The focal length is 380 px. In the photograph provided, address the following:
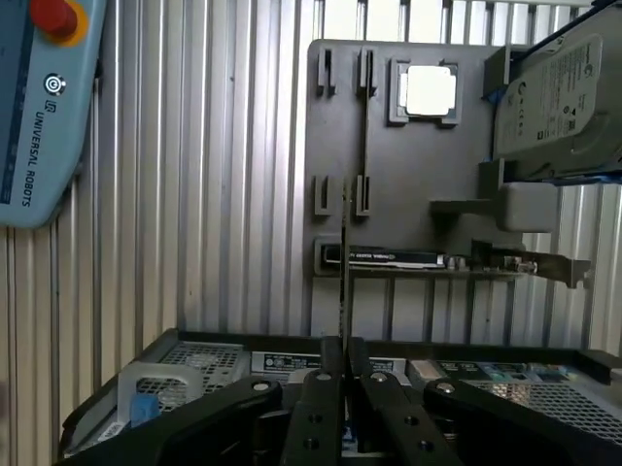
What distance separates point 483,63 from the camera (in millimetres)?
347

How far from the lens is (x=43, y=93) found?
30.5cm

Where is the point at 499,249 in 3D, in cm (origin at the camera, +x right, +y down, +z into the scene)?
(16.1, 1.0, 32.4)

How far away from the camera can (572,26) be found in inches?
9.93

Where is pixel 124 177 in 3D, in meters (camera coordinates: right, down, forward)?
(-0.171, -0.056, 0.352)

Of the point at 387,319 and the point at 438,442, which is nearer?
the point at 438,442

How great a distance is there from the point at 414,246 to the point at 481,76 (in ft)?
0.549

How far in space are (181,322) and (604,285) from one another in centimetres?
41.3

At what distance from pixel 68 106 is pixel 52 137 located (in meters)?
0.029

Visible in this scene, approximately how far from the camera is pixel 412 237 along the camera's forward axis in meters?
0.356

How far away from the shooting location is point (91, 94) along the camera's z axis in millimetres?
345

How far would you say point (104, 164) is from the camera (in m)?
0.350

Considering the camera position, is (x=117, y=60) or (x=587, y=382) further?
(x=117, y=60)

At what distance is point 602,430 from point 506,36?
1.093 ft

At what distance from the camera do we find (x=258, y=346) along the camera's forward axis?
353 millimetres

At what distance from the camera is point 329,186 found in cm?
34.2

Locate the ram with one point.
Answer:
(343, 262)

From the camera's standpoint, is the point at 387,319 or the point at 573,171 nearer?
the point at 573,171
